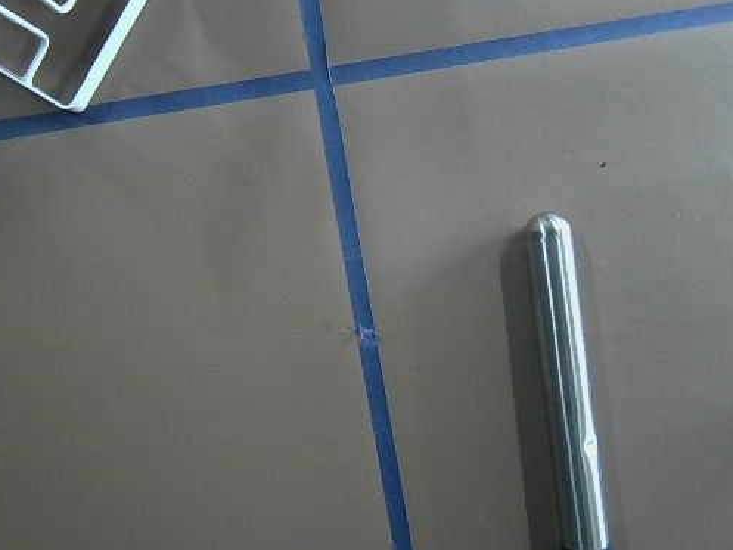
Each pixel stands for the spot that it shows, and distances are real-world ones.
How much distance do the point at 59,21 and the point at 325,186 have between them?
0.501ft

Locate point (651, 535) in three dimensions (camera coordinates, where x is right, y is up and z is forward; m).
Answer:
(0.154, -0.141, 0.369)

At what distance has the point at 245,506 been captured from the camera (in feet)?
1.195

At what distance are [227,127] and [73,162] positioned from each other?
0.260 ft

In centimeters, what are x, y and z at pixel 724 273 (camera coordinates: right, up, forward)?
(18.9, 0.1, 35.6)

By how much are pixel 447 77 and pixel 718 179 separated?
0.151 m

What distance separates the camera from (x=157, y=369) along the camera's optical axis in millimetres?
357

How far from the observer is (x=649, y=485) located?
1.201 ft

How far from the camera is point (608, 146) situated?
0.349 metres

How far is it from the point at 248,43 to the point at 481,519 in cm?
27.5

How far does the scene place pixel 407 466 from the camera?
0.363 m

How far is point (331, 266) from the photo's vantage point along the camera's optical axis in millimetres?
354

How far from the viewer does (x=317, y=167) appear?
13.73 inches

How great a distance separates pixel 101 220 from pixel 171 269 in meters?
0.043

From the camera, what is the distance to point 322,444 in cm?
36.2

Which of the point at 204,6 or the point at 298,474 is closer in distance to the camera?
the point at 204,6

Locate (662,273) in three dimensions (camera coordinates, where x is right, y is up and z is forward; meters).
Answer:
(0.155, 0.001, 0.356)

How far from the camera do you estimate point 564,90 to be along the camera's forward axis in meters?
0.346

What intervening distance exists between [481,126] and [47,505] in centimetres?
29.8
